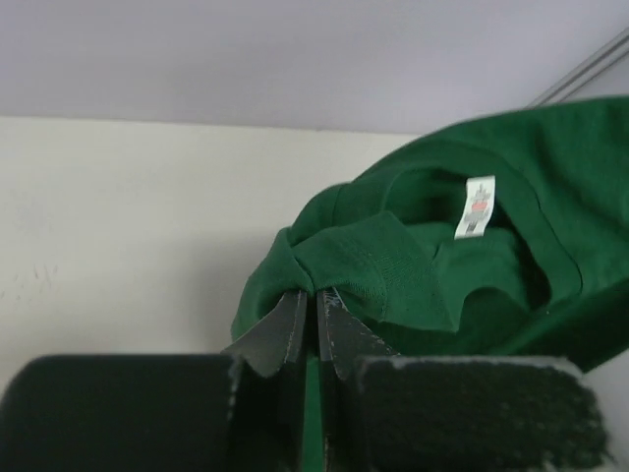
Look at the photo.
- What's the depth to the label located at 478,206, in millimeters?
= 230
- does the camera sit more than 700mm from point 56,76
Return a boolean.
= false
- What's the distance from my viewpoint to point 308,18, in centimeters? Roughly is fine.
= 47
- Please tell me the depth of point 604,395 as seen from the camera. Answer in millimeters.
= 720
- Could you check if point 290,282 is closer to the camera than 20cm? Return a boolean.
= true
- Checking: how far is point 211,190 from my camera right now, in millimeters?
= 579
